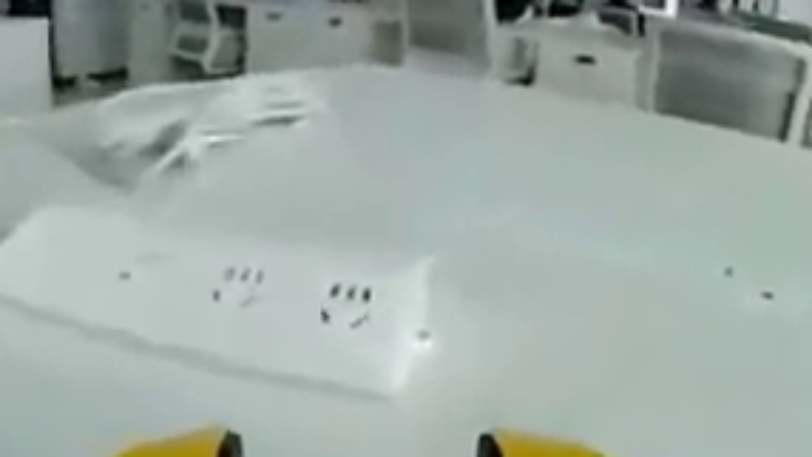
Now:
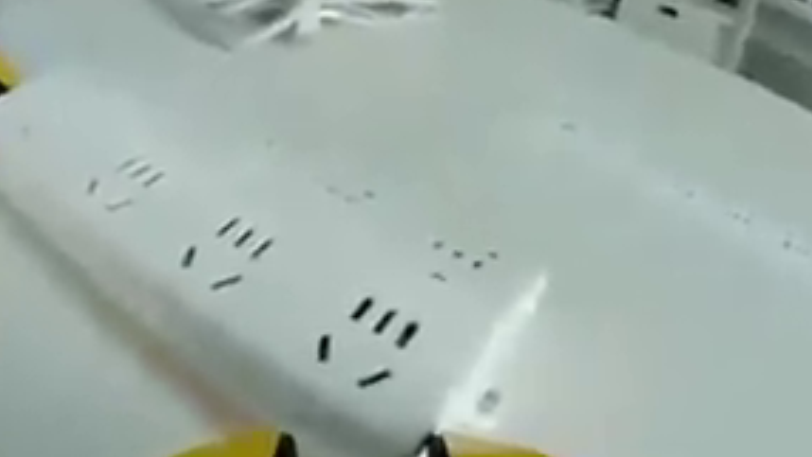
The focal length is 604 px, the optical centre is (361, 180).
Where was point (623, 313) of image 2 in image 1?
[477, 365]
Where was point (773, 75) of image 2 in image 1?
[693, 97]
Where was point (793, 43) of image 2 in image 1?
[710, 61]
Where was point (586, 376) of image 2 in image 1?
[432, 426]
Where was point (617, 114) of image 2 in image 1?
[499, 180]
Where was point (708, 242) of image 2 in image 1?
[580, 283]
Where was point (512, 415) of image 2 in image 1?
out of view
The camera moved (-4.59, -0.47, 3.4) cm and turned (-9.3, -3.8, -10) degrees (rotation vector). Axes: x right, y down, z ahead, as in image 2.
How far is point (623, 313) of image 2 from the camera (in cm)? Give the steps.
Match in image 1: (477, 365)
Lens distortion: too large to triangulate
Depth by eye ≈ 21.0 cm
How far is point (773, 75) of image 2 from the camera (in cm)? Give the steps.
Match in image 1: (693, 97)
Lens distortion: too large to triangulate
Depth by eye ≈ 114.4 cm
